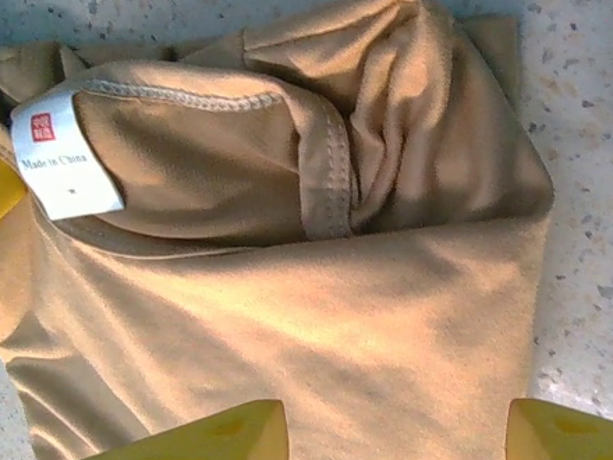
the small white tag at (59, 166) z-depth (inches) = 6.0
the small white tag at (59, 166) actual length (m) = 0.034
